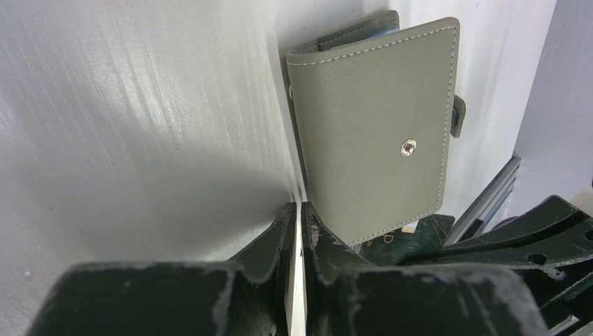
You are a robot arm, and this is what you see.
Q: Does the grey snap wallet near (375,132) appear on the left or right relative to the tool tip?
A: Right
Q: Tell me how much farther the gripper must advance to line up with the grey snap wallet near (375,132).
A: 1.6 centimeters
